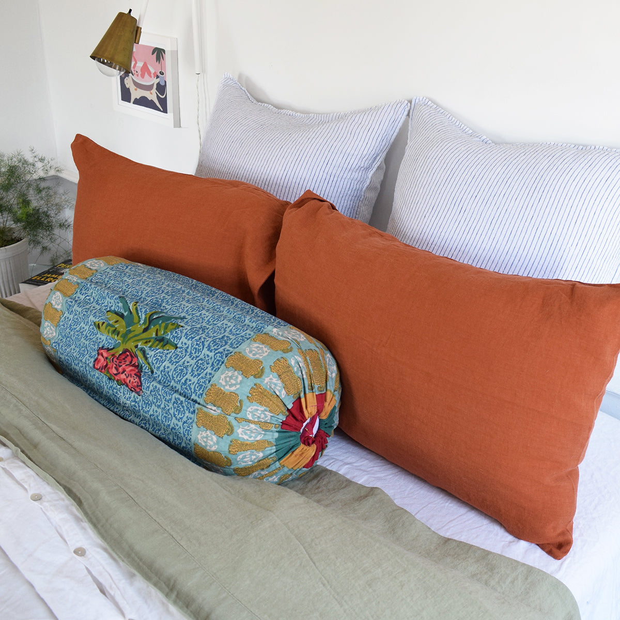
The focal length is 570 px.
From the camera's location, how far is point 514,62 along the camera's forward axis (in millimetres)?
1031

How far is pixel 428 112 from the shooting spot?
1.12 metres

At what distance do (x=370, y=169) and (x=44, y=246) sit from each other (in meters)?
1.73

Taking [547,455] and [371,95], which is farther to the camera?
[371,95]

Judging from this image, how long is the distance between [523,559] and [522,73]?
807mm

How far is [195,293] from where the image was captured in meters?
0.88

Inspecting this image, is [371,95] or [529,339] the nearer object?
[529,339]

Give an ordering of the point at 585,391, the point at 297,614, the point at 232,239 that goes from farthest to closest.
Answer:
the point at 232,239, the point at 585,391, the point at 297,614

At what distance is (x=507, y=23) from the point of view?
1.02 metres

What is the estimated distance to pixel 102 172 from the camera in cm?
117

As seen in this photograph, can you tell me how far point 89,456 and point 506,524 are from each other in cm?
54

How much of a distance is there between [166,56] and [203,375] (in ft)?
4.54

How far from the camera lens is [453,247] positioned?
97 centimetres

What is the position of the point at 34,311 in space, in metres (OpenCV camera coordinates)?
(-0.57, 0.00, 1.19)

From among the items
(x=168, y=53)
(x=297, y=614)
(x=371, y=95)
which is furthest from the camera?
(x=168, y=53)

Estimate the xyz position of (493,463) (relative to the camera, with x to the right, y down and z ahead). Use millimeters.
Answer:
(225, 188, 704)

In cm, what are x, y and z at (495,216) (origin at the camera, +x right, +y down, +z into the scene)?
(30, -15, 93)

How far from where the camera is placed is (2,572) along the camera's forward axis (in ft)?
1.93

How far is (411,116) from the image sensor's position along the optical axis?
1166 millimetres

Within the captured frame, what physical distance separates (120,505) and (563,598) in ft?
1.71

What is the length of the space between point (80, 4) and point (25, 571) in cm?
211

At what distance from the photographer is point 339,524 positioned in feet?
2.17

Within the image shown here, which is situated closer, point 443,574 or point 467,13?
point 443,574
